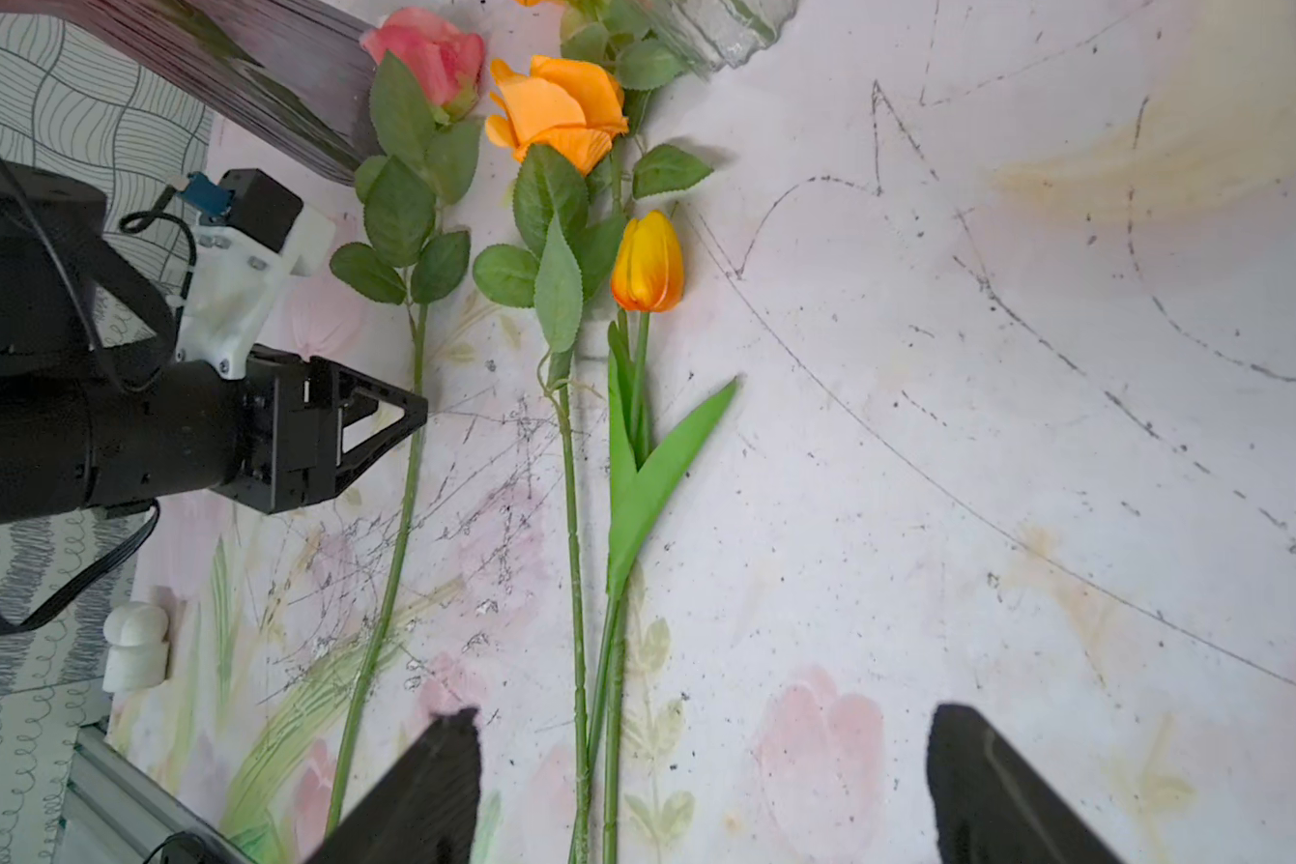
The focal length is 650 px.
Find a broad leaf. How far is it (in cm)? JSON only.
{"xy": [439, 273], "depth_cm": 40.6}
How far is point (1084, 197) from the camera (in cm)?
24.1
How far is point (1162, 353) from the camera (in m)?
0.22
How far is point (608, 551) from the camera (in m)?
0.33
